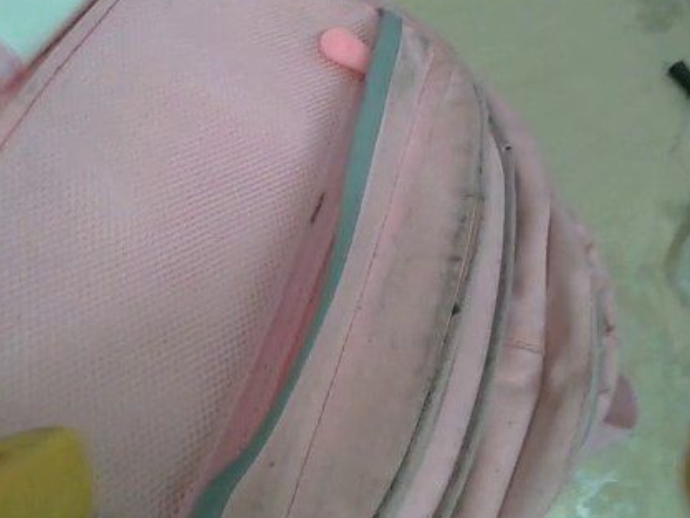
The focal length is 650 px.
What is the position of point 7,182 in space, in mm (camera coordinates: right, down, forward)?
(-92, -21, 179)

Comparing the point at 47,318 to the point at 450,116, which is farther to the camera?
the point at 450,116

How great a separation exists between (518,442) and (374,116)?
0.12 meters

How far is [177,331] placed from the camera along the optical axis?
0.18 meters

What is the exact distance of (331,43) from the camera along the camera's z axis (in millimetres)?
230

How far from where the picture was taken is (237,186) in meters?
0.20

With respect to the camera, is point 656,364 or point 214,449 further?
point 656,364

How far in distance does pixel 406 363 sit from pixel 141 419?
0.08 m

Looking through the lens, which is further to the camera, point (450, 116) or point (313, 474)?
point (450, 116)

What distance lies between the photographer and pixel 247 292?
0.19 metres

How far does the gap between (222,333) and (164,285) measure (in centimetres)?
2.1

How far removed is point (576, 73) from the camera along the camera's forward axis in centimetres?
41.3

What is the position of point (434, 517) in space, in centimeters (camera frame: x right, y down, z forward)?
(2.8, 8.1, 20.7)

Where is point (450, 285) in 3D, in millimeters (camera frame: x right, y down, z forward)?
(36, 9, 217)

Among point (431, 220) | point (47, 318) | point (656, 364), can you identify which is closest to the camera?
point (47, 318)

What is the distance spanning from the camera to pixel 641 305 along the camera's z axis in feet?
1.18

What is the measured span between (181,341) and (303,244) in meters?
0.05

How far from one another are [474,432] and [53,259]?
0.14 meters

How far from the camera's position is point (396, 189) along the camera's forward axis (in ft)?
0.73

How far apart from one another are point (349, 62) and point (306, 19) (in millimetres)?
23

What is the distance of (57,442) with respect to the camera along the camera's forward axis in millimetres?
92

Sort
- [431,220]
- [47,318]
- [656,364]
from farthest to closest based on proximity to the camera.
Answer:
[656,364]
[431,220]
[47,318]

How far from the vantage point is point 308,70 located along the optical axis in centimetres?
22.5
